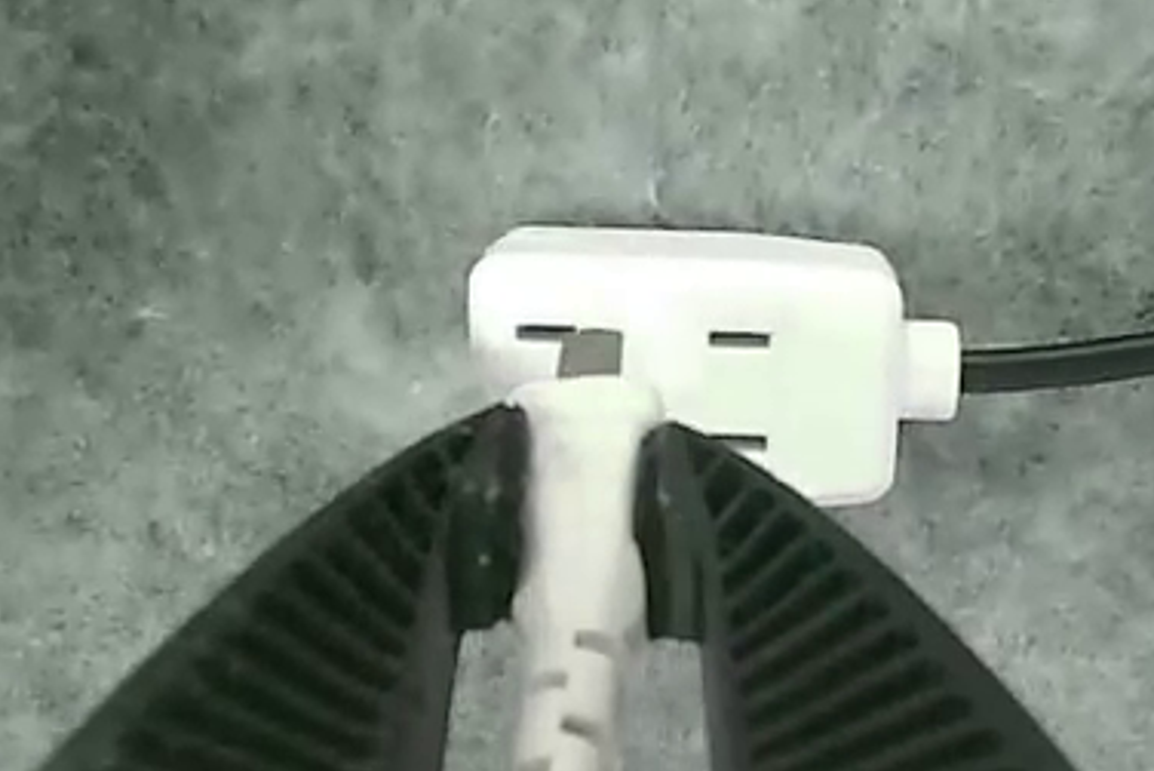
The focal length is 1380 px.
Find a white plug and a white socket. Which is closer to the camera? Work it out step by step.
White plug: pixel (569, 575), depth ≈ 12.7 cm
White socket: pixel (701, 345), depth ≈ 16.1 cm
Compare the depths: 12.7 < 16.1
Closer: white plug
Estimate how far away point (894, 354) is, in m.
0.162
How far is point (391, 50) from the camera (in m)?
0.172
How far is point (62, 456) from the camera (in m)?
0.179
